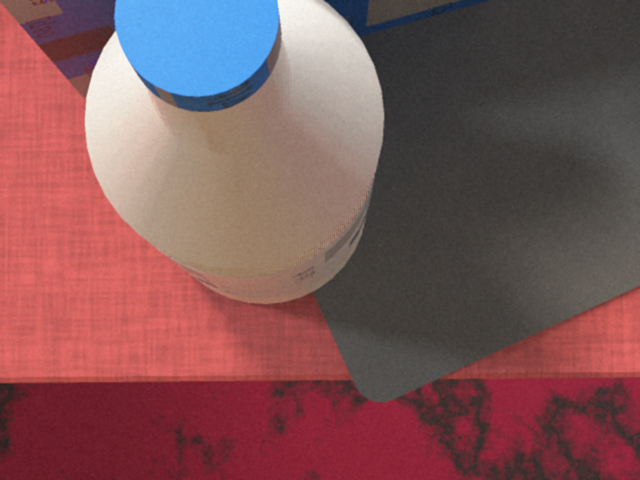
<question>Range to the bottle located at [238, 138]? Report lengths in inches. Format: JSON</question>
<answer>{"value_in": 13.4}</answer>
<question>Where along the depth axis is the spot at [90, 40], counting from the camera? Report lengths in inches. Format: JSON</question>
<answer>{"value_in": 19.3}</answer>
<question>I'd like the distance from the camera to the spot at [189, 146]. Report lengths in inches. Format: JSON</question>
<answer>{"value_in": 13.9}</answer>
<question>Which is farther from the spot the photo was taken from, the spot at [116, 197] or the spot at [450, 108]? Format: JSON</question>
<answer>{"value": "spot at [450, 108]"}</answer>
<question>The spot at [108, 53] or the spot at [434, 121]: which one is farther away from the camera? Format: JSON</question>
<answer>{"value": "spot at [434, 121]"}</answer>
